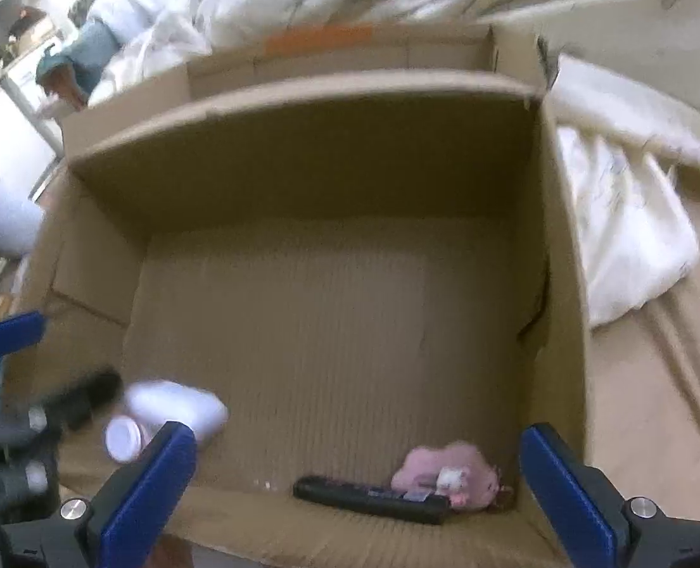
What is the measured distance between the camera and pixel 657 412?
160mm

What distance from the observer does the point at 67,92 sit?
0.382 metres

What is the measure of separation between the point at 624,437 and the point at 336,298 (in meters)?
0.188

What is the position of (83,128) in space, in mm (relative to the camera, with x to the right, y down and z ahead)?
(-187, -114, 212)

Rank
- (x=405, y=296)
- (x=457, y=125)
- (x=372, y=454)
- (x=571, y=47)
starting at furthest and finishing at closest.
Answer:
(x=571, y=47), (x=405, y=296), (x=372, y=454), (x=457, y=125)

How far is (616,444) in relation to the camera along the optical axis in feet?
0.523

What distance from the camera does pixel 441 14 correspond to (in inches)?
12.15

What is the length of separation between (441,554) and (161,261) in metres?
0.269

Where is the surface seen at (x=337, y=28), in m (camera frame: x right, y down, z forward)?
(-0.013, -0.225, 0.289)

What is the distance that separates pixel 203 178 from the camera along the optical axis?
0.219 metres

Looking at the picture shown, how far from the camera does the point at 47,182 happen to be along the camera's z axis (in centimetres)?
188.4

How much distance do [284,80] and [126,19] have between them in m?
0.346

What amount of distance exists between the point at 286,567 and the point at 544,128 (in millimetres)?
187

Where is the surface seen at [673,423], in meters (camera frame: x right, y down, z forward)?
(0.183, 0.075, 0.153)

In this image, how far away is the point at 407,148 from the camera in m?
0.186

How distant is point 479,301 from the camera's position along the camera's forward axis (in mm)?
214

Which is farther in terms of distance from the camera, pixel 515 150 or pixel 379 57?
pixel 379 57

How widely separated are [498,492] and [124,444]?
0.202m

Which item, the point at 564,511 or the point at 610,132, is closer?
the point at 564,511

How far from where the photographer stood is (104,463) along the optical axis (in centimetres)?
17.5

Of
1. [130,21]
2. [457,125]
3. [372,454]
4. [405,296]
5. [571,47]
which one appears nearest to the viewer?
[457,125]

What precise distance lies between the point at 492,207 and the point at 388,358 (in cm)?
10.9

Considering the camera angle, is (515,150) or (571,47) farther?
(571,47)
